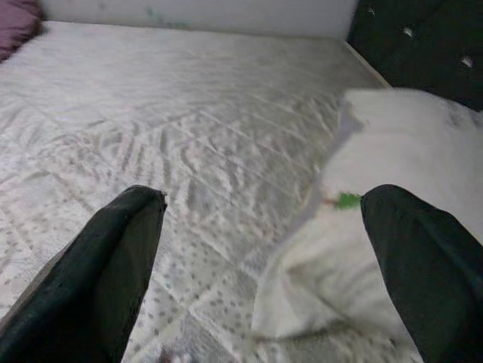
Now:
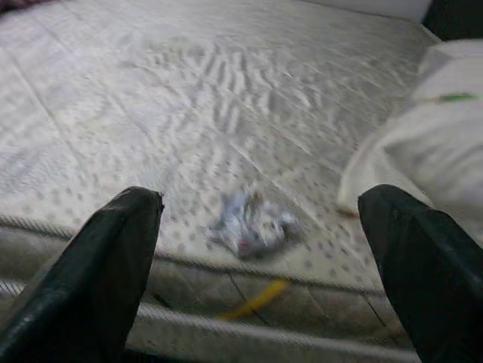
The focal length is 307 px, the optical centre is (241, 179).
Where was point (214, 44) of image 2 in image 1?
[133, 121]
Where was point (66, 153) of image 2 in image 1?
out of view
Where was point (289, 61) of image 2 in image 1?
[212, 127]
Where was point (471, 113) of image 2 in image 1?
[360, 226]
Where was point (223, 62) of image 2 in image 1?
[142, 146]
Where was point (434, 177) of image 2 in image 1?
[335, 295]
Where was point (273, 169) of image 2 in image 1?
[190, 292]
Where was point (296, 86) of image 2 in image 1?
[218, 163]
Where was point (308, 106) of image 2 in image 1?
[229, 189]
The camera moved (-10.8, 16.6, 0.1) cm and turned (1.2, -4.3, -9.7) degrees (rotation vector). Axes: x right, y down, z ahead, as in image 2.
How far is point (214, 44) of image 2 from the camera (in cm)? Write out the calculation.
Match in image 1: (133, 121)
Lens distortion: small
Corrected for the turn = (133, 121) rotated by (-1.2, 4.3, 9.7) degrees = (169, 114)
Shift in y = 114 - 44 = 70 px
Pixels from centre = 114 - 179 = -65 px
Depth = (focal length * move down - pixels from centre * move ahead) / shift = (307 * 16.6 - (-65) * 0.1) / 70 = (5096.2 - (-6.5)) / 70 = 5102.7 / 70 = 72.9 cm
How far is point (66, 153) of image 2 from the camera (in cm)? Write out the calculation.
Match in image 1: out of view, so can't triangulate
Depth ≈ 38.3 cm
